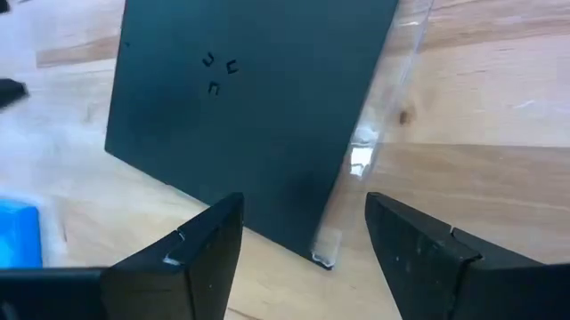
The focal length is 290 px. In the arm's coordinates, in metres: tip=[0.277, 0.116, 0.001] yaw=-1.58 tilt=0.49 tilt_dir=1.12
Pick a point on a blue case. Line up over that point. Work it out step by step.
Blue case: pixel (20, 243)
Going straight down, the gripper lands at: (329, 196)
Error right in the picture ≈ -0.233 m
Error up in the picture ≈ -0.060 m
Picture right, in the arm's axes = (cos(yaw), sin(yaw)) = (cos(-1.58), sin(-1.58)) = (-0.009, -1.000)
Picture up, in the arm's axes = (-sin(yaw), cos(yaw)) = (1.000, -0.009)
Move = error right × picture right + error up × picture up = -0.233 × (-0.009, -1.000) + (-0.060) × (1.000, -0.009) = (-0.058, 0.234) m
New position = tip + move = (0.277, 0.116) + (-0.058, 0.234) = (0.219, 0.350) m
Distance to move = √((-0.058)² + 0.234²) = 0.241 m
Lined up to begin with (within 0.02 m)? 0.241 ≥ 0.02, so no
